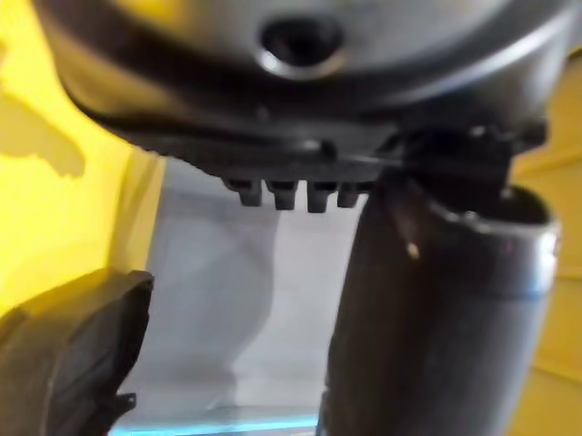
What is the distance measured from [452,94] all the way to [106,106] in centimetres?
5.8

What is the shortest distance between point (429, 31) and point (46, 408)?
0.778 ft

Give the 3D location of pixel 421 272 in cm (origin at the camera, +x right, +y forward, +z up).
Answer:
(2.0, 4.6, -0.7)

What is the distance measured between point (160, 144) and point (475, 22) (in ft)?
0.19

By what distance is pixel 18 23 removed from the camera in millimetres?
139

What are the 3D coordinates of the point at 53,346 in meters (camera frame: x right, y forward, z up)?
(-0.154, 0.167, -0.070)

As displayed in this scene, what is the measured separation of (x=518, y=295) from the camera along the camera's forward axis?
0.04 m

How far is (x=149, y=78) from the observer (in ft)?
0.14

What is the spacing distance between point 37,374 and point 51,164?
0.14 metres

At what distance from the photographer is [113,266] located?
32.1 cm

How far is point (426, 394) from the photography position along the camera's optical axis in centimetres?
4.9

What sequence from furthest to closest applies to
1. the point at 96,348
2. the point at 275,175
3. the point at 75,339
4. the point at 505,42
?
the point at 96,348
the point at 75,339
the point at 275,175
the point at 505,42

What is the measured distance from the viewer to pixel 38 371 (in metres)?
0.16

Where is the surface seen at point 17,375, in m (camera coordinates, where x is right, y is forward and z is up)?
(-0.162, 0.151, -0.081)

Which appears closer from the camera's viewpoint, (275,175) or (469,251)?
(469,251)

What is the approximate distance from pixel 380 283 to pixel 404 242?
1.0cm

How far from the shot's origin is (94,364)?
0.23 m

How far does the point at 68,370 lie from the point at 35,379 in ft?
0.15

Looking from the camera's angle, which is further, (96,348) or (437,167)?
(96,348)

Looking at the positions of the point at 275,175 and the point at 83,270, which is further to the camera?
the point at 83,270

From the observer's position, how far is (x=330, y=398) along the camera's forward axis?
0.07 m

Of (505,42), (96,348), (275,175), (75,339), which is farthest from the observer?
(96,348)

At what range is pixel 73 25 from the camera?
39 millimetres
